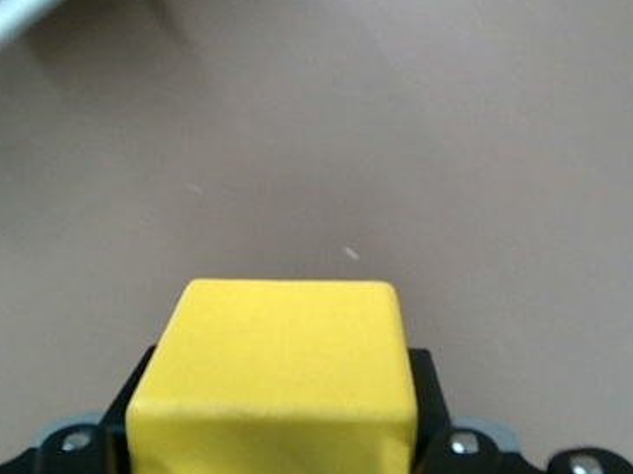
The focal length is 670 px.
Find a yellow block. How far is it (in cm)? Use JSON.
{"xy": [273, 411], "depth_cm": 11.4}
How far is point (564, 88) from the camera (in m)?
0.383
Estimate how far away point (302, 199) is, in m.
0.402
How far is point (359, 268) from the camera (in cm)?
40.3
